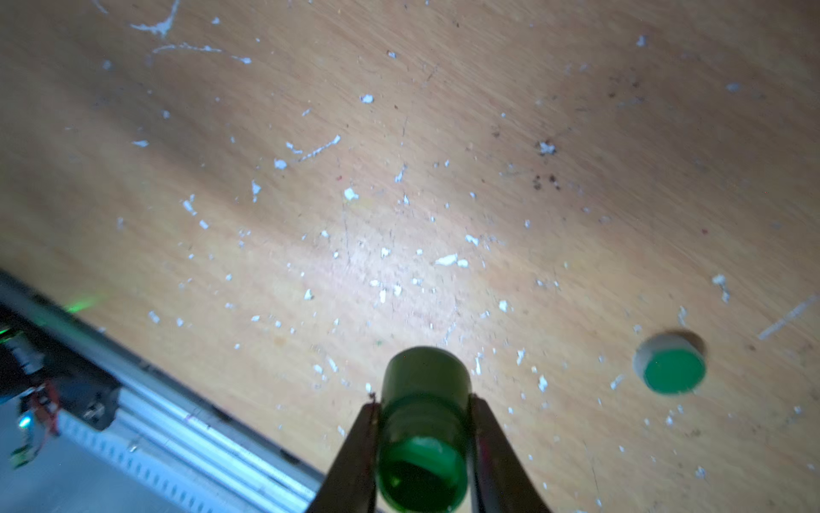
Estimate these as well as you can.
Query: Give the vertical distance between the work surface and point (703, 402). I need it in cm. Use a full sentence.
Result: Point (703, 402) is 0.0 centimetres above the work surface.
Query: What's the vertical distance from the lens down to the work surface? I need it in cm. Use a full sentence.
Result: The lens's height over the work surface is 17.3 centimetres.
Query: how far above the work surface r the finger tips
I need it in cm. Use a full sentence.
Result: The fingertips are 9.9 centimetres off the work surface.
